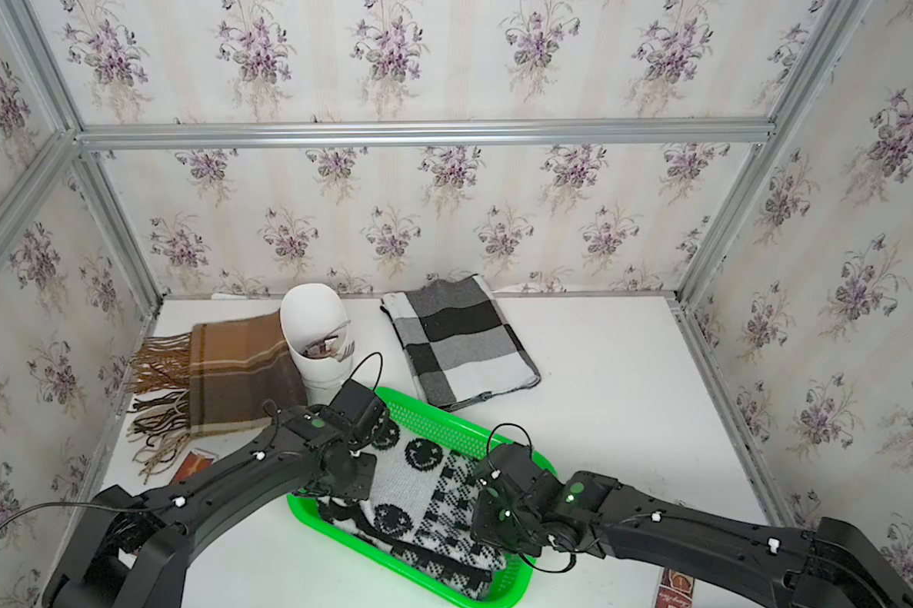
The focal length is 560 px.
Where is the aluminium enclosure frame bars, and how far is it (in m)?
(87, 137), 0.955 m
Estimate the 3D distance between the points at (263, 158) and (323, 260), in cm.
25.2
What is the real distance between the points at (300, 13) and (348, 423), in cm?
62.5
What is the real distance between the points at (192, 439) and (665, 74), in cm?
101.2
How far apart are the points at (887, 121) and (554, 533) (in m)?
0.75
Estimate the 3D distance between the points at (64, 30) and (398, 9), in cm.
50.6
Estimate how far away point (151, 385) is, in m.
1.07
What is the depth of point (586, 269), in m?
1.24
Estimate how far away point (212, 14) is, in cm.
84.5
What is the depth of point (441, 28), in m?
0.87
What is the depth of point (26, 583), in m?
0.85
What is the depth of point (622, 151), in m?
1.03
